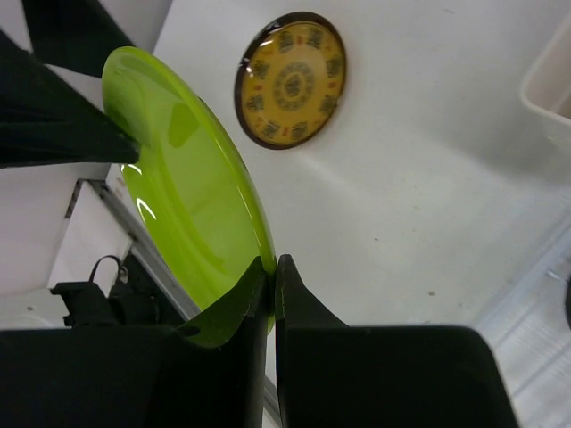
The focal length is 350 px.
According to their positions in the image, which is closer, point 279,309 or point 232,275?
point 279,309

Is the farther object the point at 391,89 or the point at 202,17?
the point at 202,17

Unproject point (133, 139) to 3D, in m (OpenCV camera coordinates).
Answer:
(-0.083, -0.042, 0.190)

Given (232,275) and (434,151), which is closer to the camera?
(232,275)

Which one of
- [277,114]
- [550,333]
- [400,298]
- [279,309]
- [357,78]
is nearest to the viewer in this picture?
[279,309]

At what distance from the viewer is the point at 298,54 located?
1.283 ft

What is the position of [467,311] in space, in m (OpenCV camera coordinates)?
(0.153, 0.081, 0.298)

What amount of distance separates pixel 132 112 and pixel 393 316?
0.917 ft

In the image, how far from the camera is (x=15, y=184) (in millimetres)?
599

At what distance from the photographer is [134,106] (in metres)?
0.176

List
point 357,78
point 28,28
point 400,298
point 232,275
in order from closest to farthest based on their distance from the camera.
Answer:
1. point 232,275
2. point 28,28
3. point 400,298
4. point 357,78

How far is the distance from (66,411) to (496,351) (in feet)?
1.089

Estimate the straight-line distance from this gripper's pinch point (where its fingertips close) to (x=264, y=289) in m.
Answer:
0.042

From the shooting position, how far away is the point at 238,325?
2.99 inches

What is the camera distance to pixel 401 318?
1.080 ft

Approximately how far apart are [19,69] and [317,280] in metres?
0.305

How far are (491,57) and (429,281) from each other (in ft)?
0.644

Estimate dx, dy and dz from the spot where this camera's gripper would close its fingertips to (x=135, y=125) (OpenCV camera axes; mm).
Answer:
(-75, -68, 36)

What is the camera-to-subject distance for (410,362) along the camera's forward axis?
0.032 metres

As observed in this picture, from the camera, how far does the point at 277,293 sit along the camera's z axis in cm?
10.1

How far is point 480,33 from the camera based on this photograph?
293 millimetres

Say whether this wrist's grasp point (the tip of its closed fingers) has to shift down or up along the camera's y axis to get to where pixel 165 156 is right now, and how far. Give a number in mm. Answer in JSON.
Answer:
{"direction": "up", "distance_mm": 51}

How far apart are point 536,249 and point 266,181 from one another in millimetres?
273

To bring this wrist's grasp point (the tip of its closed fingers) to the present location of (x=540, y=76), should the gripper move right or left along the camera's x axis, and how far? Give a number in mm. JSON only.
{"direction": "right", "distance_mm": 122}

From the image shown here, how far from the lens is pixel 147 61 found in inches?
5.34

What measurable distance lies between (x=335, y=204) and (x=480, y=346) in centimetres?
33.8

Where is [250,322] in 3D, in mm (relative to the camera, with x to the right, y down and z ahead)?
(-8, 24, 79)
